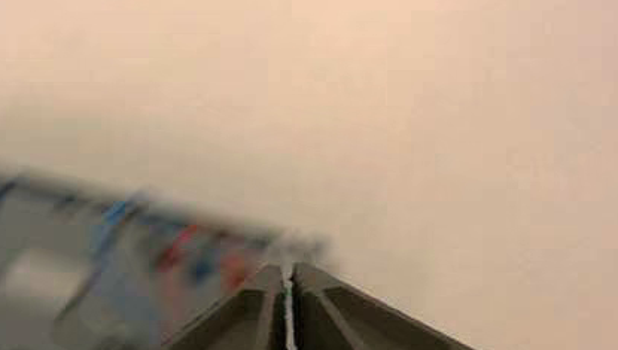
Of point (67, 127) and point (130, 310), the camera is closer to point (130, 310).
Of point (116, 42) and point (29, 259), the camera is closer to point (29, 259).
Of point (171, 316) and point (518, 90), the camera is closer to point (171, 316).
